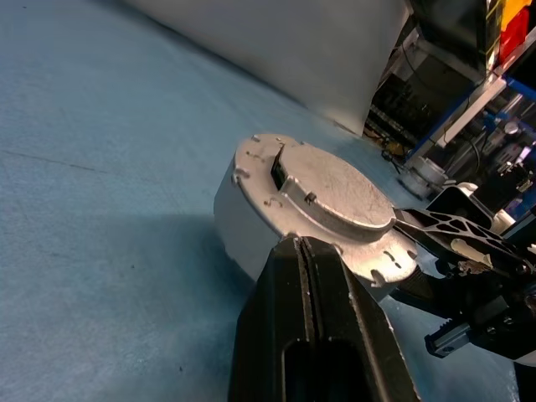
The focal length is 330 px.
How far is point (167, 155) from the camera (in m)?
0.226
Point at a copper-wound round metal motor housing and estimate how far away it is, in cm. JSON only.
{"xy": [286, 188], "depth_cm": 12.6}
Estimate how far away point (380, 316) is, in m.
0.066
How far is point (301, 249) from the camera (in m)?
0.087
